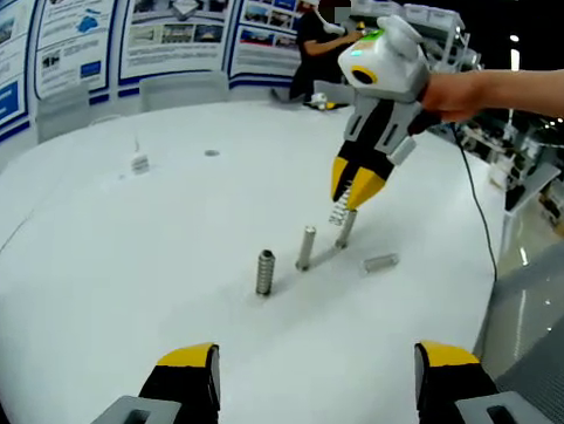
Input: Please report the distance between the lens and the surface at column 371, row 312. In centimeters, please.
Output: I'd say 24.3 cm.
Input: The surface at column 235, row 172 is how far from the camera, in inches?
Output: I'd say 18.6 in.
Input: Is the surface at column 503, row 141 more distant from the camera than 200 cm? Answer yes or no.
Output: yes
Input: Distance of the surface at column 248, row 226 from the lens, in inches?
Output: The depth is 13.5 in.
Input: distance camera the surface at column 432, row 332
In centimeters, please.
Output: Maybe 22.1 cm.
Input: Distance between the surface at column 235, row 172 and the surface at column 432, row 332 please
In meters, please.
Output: I get 0.419 m.
